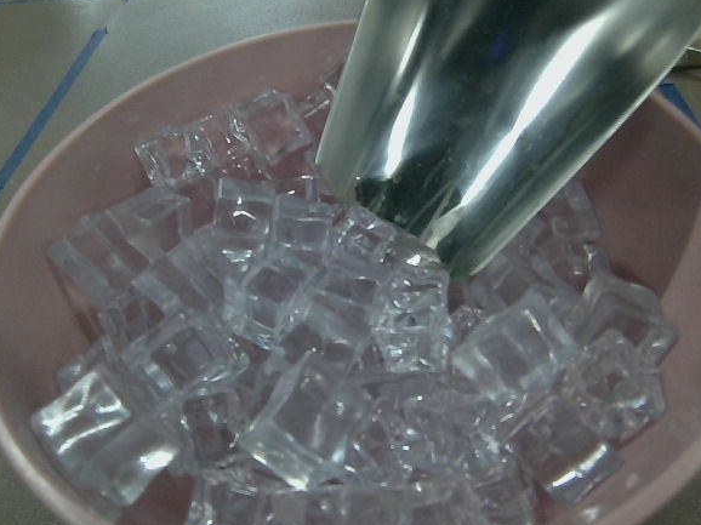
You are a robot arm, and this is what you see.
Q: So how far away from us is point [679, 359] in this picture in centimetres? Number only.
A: 15.9
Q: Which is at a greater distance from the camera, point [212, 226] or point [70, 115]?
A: point [70, 115]
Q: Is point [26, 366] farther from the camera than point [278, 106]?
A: Nope.
